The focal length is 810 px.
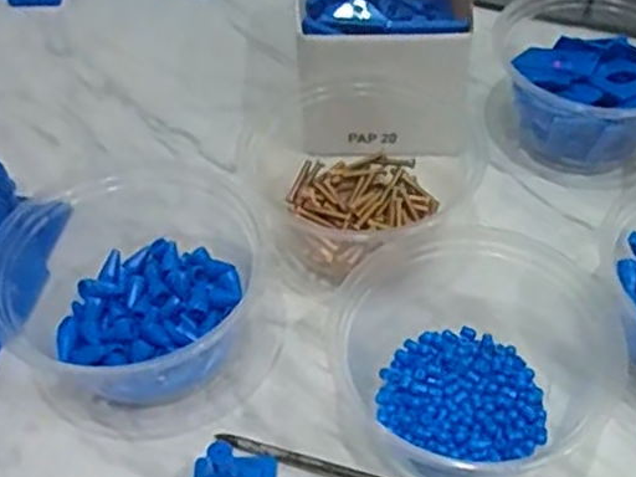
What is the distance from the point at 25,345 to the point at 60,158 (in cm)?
13.2

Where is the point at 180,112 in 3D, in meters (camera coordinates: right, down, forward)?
(-0.080, -0.074, 0.504)

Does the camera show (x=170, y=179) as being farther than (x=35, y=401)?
Yes

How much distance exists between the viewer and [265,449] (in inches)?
13.58

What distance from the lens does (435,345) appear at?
0.37 metres

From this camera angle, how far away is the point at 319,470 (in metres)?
0.34

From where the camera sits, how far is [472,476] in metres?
0.33

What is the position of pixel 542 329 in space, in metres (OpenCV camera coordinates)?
(0.110, 0.045, 0.384)

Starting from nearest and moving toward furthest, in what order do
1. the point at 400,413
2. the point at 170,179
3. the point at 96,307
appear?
1. the point at 400,413
2. the point at 96,307
3. the point at 170,179

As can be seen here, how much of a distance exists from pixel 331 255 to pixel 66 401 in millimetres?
139

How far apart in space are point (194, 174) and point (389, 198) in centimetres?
11.3

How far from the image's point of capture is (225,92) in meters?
0.52

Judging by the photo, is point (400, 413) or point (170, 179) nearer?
point (400, 413)

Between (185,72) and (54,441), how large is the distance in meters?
0.26

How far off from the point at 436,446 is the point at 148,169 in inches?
9.18

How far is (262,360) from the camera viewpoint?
38.2 centimetres

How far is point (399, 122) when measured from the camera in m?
0.46

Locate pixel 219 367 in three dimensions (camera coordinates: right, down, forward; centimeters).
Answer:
(-4.5, 6.1, 38.1)

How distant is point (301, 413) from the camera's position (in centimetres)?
36.3

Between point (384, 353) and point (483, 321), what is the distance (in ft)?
0.17

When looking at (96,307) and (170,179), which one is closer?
(96,307)

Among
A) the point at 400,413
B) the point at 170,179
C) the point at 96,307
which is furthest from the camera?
the point at 170,179

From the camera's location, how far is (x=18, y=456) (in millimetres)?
360
